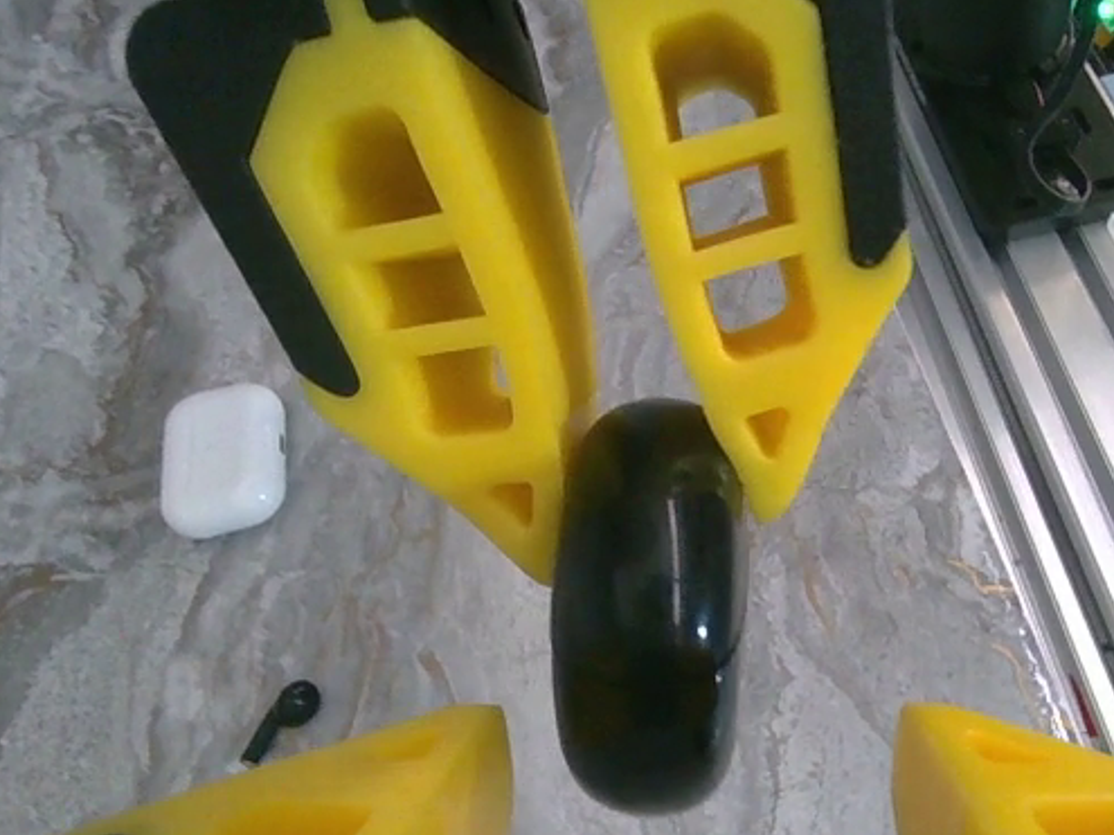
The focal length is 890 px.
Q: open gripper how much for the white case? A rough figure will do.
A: 44mm
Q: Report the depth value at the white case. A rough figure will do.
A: 328mm
